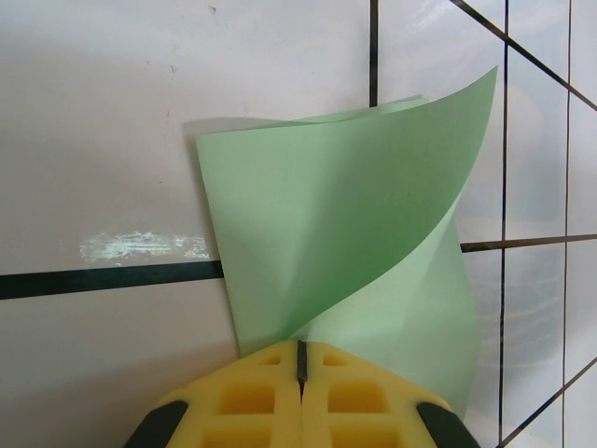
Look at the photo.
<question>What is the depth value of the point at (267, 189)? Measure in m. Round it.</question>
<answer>Looks like 0.09 m.</answer>
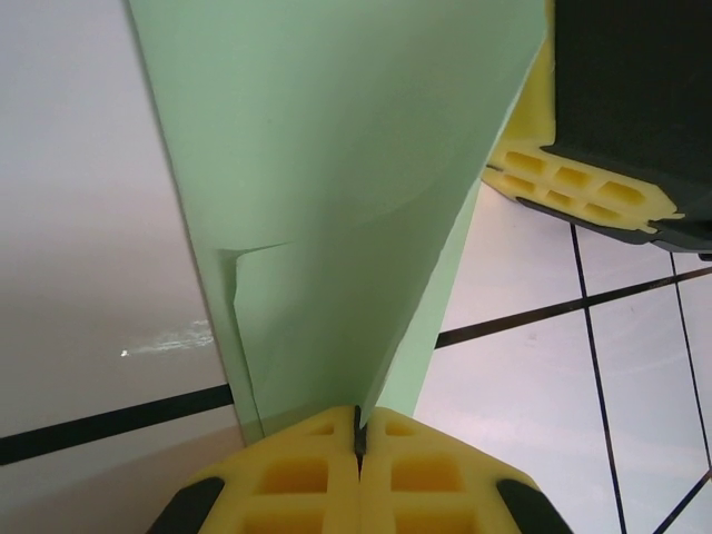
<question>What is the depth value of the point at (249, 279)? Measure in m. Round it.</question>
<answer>Looks like 0.09 m.</answer>
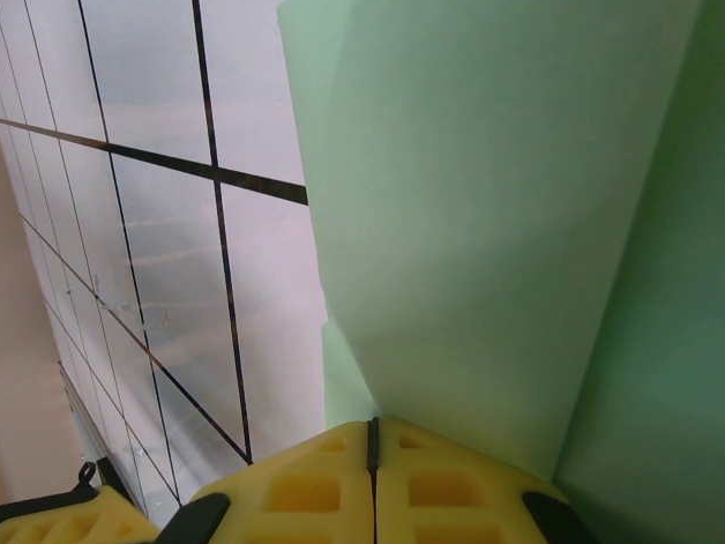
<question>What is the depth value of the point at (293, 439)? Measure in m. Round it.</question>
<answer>Looks like 0.13 m.</answer>
